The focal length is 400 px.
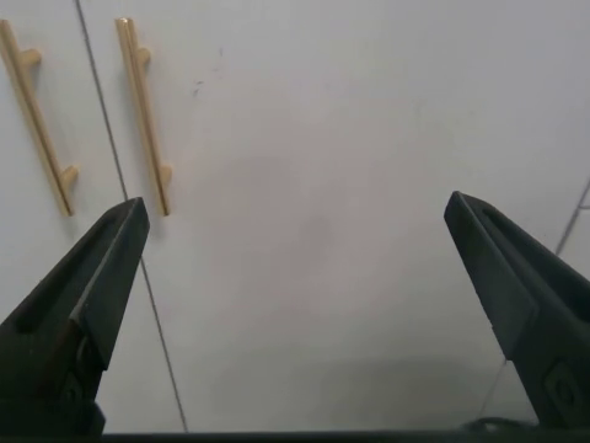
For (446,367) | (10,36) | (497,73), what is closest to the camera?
(10,36)

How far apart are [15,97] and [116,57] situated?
0.078 metres

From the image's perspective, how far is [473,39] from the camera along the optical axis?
252mm

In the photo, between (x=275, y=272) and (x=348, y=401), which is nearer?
(x=275, y=272)

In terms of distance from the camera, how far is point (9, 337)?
0.070 meters

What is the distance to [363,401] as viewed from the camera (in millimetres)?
489

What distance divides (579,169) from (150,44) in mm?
320

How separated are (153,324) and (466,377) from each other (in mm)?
356

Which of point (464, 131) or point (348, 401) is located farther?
point (348, 401)

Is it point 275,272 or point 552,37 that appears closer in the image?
point 552,37

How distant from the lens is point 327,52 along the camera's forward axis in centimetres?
25.1

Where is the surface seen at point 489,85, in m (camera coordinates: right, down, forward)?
(0.128, -0.090, 0.270)

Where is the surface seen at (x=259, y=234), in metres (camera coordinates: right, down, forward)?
(-0.030, 0.010, 0.331)

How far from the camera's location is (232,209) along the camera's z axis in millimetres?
316

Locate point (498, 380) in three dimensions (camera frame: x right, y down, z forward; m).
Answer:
(0.237, 0.186, 0.473)

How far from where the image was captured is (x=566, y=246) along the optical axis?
35.6cm

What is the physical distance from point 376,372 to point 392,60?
33.6cm

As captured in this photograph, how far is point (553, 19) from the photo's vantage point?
0.814 ft

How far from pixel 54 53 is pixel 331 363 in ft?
1.248

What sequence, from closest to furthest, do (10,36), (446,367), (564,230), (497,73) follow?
(10,36), (497,73), (564,230), (446,367)

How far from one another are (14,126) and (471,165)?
1.085ft

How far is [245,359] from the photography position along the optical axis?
43.1 cm

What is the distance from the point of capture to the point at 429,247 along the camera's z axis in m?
0.348
